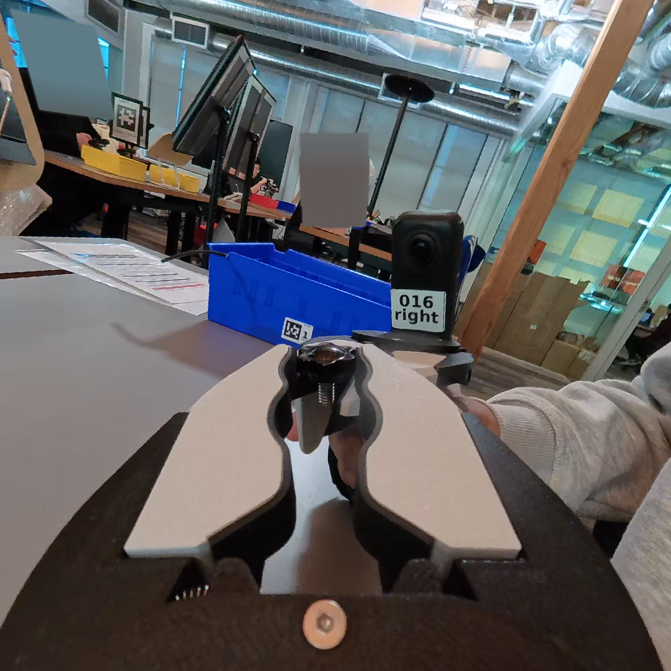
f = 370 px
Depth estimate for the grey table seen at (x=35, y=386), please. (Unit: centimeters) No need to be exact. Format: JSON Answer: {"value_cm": 28}
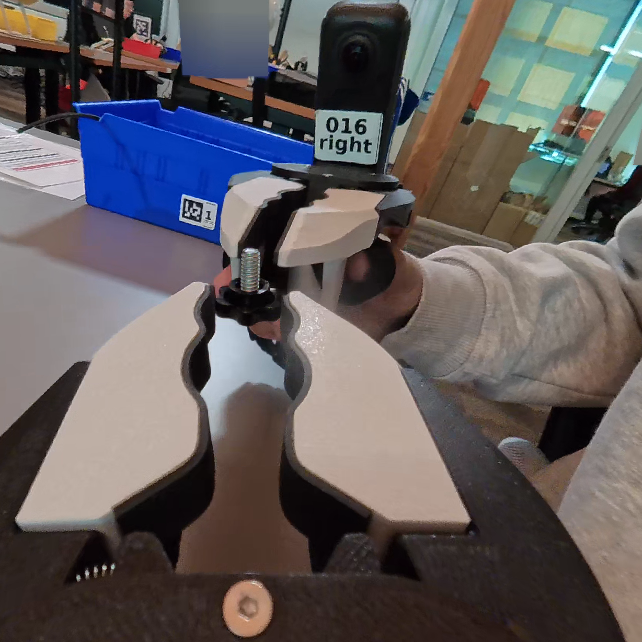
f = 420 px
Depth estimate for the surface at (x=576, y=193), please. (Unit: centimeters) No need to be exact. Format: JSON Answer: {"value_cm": 367}
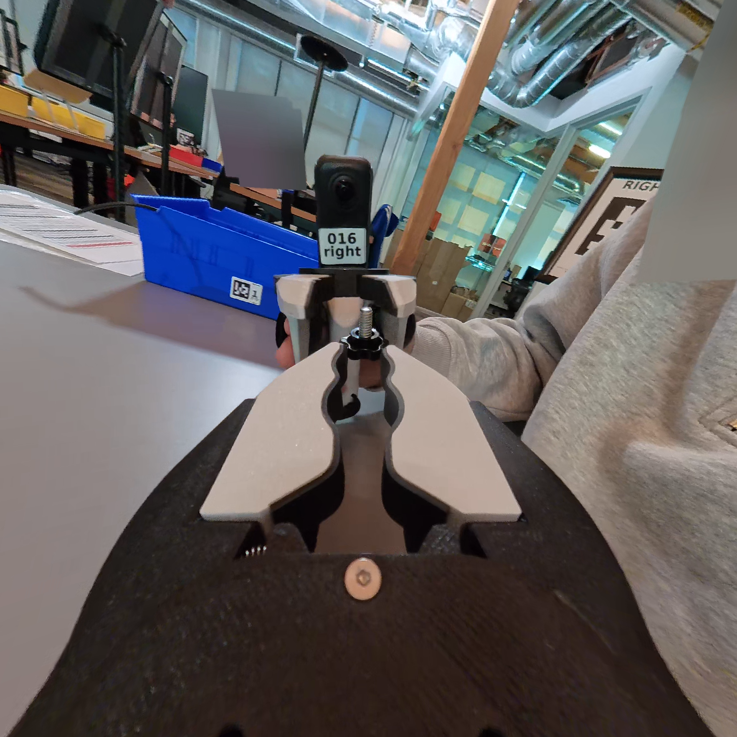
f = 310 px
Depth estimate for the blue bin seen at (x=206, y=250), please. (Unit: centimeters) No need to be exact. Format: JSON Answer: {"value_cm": 39}
